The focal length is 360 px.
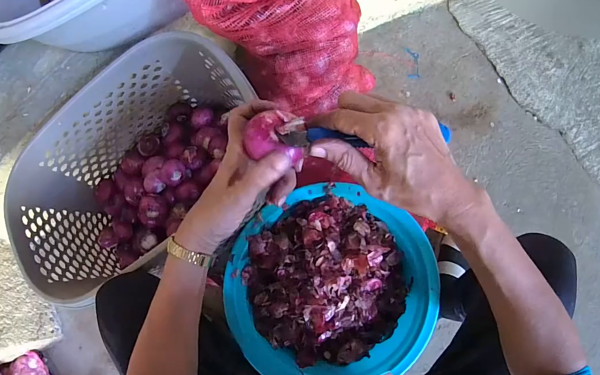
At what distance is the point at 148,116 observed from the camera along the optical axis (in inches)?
25.42

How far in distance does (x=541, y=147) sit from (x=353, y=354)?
74.1 centimetres

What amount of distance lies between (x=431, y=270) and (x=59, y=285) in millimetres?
648

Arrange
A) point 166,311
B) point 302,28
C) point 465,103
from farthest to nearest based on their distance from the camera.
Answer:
point 465,103 > point 302,28 > point 166,311

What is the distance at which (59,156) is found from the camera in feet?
1.796

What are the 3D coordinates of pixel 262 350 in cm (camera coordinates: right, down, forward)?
(-6.9, 31.2, 63.0)

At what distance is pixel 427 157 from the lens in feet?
0.854

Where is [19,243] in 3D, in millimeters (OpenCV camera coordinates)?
(-450, 75, 439)

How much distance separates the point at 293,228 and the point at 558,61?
0.957m

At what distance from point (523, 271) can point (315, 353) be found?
0.519m

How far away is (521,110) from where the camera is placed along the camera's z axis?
83.6 cm

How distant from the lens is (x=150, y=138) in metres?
0.672

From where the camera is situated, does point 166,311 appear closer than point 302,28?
Yes

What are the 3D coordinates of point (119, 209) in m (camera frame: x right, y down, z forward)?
(-0.392, 0.039, 0.704)

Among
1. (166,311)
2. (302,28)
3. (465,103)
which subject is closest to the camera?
(166,311)

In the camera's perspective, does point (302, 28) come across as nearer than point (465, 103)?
Yes

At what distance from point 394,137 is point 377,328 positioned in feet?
1.766

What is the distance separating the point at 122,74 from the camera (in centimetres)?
50.8

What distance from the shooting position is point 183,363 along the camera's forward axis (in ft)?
1.000

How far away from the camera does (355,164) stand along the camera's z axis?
28.5 centimetres

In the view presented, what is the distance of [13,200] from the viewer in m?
0.460

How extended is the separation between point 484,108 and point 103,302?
0.952 meters
